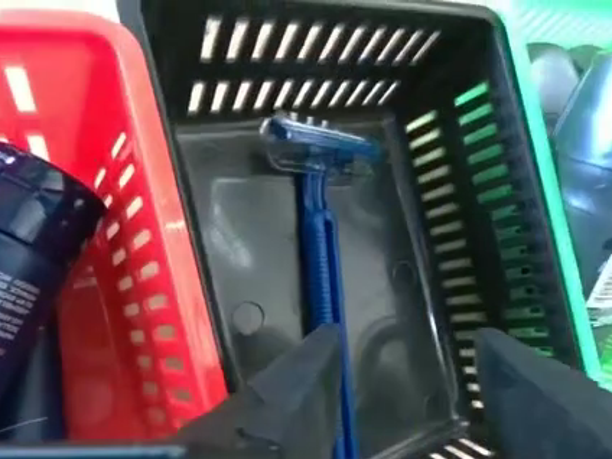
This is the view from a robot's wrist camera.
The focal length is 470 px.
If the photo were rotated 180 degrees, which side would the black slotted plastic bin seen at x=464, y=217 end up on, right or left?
left
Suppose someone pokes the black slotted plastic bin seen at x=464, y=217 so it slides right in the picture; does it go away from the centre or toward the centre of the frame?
away from the centre
